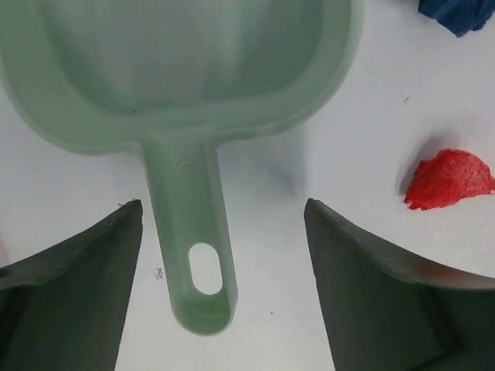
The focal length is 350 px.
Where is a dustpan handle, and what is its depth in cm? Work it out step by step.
Position in the image: (182, 166)
Edges: (177, 139), (208, 333)
Apparent size = √((208 - 177)² + (333 - 139)²) = 196 px
Actual size ≈ 8.0 cm
Depth = focal length × actual size / apparent size = 350 × 8.0 / 196 = 14.3 cm
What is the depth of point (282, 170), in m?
0.16
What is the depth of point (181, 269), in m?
0.14
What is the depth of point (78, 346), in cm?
8.6
